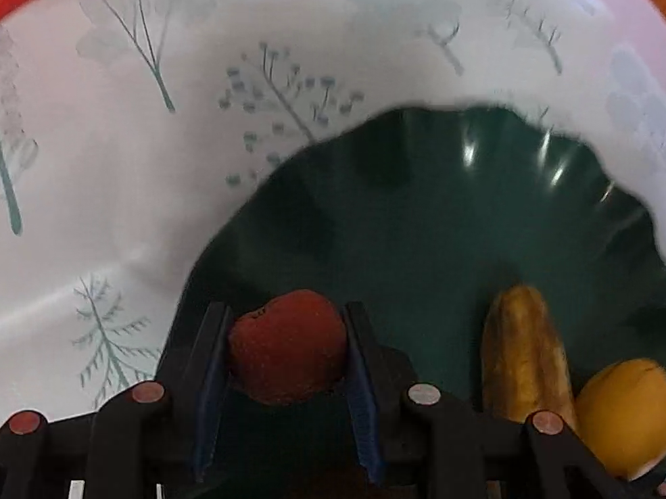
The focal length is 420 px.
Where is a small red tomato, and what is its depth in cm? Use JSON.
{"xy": [287, 349], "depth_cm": 9.6}
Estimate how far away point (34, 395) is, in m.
0.142
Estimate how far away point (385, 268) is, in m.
0.150
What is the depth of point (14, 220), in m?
0.164
